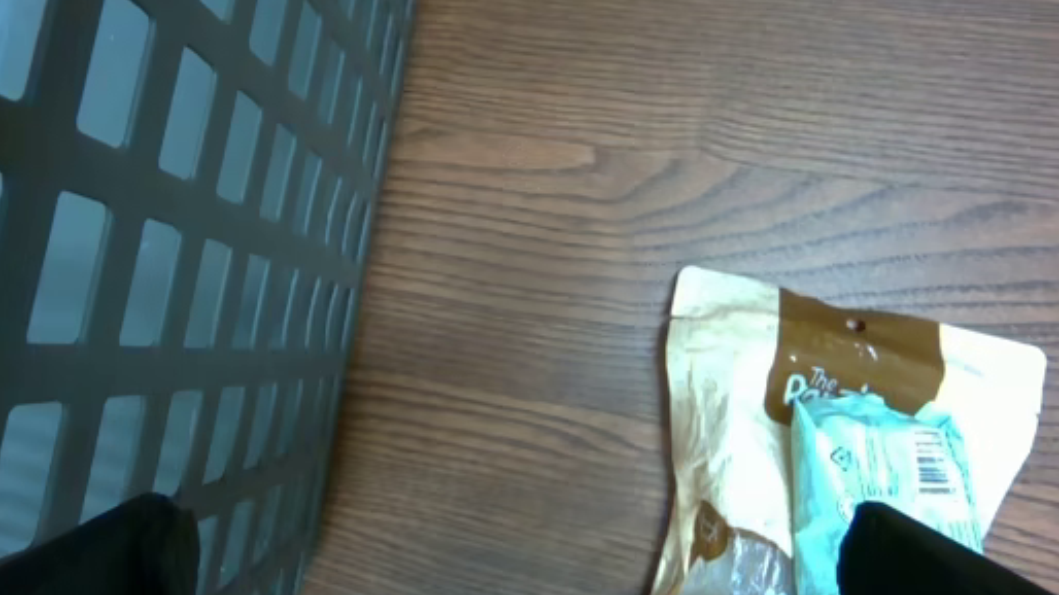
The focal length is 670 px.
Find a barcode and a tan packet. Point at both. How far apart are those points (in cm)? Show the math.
Barcode: at (930, 451), depth ≈ 25.3 cm
Tan packet: at (765, 346), depth ≈ 27.3 cm
Gap in the image plane ≈ 6.8 cm
Depth gap = 27.3 - 25.3 = 2.0 cm
Total distance = sqrt(gap in the image plane^2 + depth gap^2) = sqrt(6.8^2 + 2.0^2) = 7.1 cm
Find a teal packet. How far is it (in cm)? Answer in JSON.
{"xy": [876, 453], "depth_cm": 24.5}
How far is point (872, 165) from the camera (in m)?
0.297
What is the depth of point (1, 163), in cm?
9.4
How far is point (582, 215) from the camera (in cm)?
31.4
